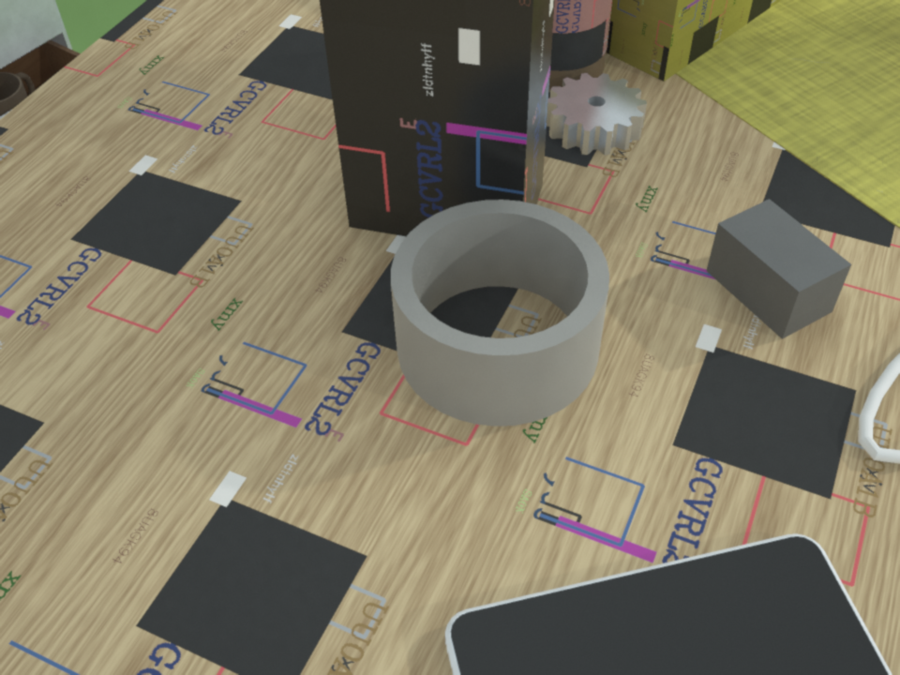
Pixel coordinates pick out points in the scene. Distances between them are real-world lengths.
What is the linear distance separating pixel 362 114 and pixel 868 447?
26.6 centimetres

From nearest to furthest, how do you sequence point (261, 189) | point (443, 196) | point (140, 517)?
point (140, 517) → point (443, 196) → point (261, 189)

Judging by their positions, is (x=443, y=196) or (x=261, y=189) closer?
(x=443, y=196)

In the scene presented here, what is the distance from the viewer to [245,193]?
0.53 metres

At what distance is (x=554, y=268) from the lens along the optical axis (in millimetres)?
458

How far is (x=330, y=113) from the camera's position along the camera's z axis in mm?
579

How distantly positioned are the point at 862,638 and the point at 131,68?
0.52 meters

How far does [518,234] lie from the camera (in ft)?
1.49

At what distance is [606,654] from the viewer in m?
0.35

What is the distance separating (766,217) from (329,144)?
0.802 feet

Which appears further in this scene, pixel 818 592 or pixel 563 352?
pixel 563 352

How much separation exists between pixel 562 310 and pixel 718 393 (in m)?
0.08

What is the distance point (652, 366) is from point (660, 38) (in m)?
0.23

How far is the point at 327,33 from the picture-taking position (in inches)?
16.76

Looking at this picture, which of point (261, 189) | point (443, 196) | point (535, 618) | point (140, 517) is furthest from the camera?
point (261, 189)

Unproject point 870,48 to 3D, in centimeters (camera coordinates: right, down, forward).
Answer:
(26.2, -18.0, 61.1)

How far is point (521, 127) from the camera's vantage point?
1.431ft

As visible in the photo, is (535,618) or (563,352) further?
(563,352)

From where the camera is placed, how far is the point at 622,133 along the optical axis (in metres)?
0.54

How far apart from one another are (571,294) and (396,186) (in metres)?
0.10

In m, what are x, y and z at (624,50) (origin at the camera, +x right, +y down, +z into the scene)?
(0.107, -0.176, 0.601)

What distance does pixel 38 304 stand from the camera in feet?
1.58

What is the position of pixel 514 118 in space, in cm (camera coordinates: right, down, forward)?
(2.8, -9.7, 43.4)
